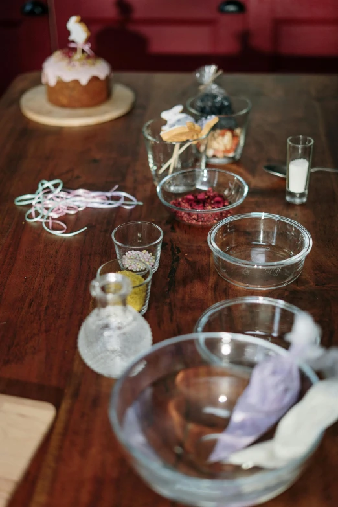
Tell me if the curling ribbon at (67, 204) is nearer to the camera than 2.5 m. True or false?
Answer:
True
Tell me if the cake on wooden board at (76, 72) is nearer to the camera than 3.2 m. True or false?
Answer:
True
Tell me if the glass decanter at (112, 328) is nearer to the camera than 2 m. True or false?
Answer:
True
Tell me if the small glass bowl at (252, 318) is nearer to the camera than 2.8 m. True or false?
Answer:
True
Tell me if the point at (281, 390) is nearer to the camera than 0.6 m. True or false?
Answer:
False
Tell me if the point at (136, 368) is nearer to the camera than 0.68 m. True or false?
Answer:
False
